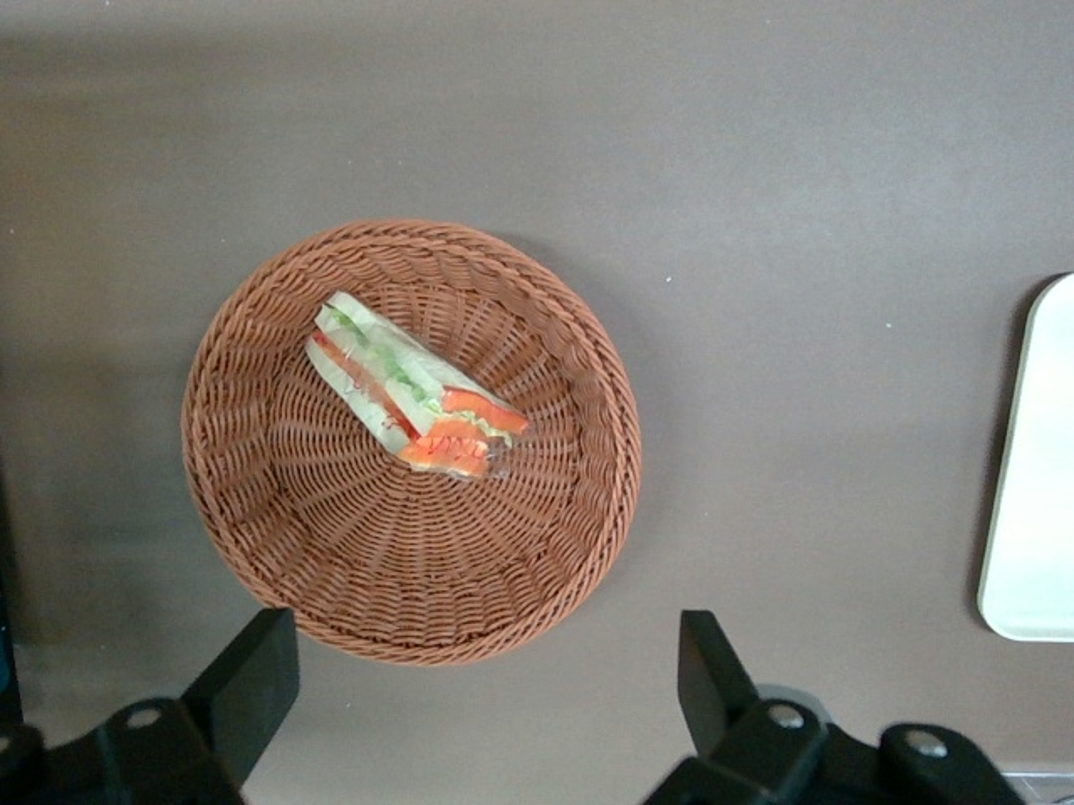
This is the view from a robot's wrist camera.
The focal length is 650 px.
> Suppose the basket at (x=252, y=502) exactly fills one box and the sandwich exactly fills another. Which box holds the basket at (x=252, y=502), the smaller box or the bigger box?
The bigger box.
> Which is more likely to get stuck when fed through a small hole, the basket at (x=252, y=502) or the sandwich?
The basket.
